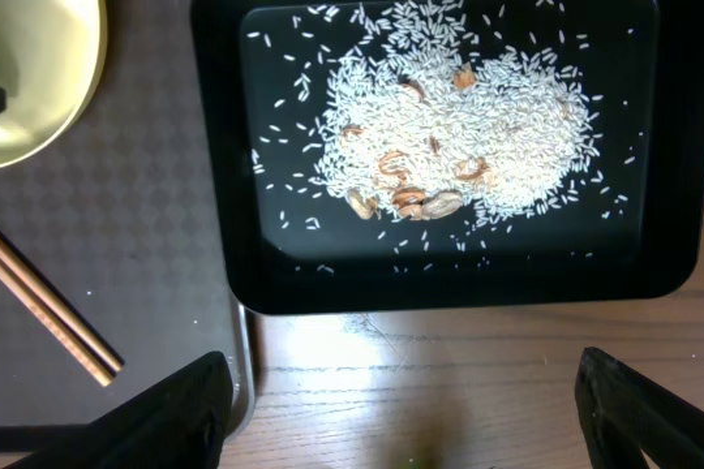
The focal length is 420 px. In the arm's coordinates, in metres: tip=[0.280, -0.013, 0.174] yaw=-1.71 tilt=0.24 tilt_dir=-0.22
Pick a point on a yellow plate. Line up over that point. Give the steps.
Yellow plate: pixel (47, 33)
Going straight down, the gripper lands at: (390, 232)
Offset right in the image: about -0.201 m
Offset up in the image: about 0.119 m
Image right, in the arm's axes = (cos(yaw), sin(yaw)) = (cos(-1.71), sin(-1.71)) = (-0.139, -0.990)
Image up, in the arm's axes = (-sin(yaw), cos(yaw)) = (0.990, -0.139)
Move = offset right * image right + offset up * image up = -0.201 * (-0.139, -0.990) + 0.119 * (0.990, -0.139) = (0.146, 0.182) m
Target = tip + move = (0.280, -0.013) + (0.146, 0.182) = (0.426, 0.169) m
Distance to move = sqrt(0.146^2 + 0.182^2) = 0.233 m
Already lined up (within 0.02 m)? 0.233 >= 0.02, so no
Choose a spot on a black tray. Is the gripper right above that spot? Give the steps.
Black tray: pixel (652, 67)
Going straight down, the gripper lands at: (390, 232)
Offset right in the image: about 0.157 m
Offset up in the image: about 0.104 m
Image right, in the arm's axes = (cos(yaw), sin(yaw)) = (cos(-1.71), sin(-1.71)) = (-0.139, -0.990)
Image up, in the arm's axes = (-sin(yaw), cos(yaw)) = (0.990, -0.139)
Move = offset right * image right + offset up * image up = 0.157 * (-0.139, -0.990) + 0.104 * (0.990, -0.139) = (0.081, -0.170) m
Target = tip + move = (0.280, -0.013) + (0.081, -0.170) = (0.361, -0.183) m
Distance to move = sqrt(0.081^2 + (-0.170)^2) = 0.188 m
Lined up (within 0.02 m)? 0.188 >= 0.02, so no
